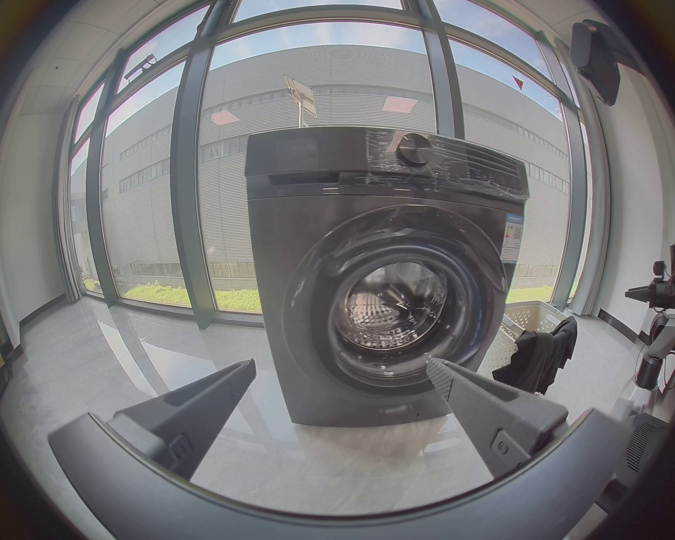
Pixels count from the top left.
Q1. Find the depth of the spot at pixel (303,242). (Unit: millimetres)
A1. 320 millimetres

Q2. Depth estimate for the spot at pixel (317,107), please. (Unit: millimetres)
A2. 754 millimetres

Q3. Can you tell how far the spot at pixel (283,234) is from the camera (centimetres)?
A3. 31.6 centimetres

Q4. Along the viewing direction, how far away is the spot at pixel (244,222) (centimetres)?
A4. 96.2 centimetres

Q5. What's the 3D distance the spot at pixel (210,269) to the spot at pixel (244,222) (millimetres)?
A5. 417 millimetres

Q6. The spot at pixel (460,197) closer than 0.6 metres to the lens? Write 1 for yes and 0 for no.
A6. 1

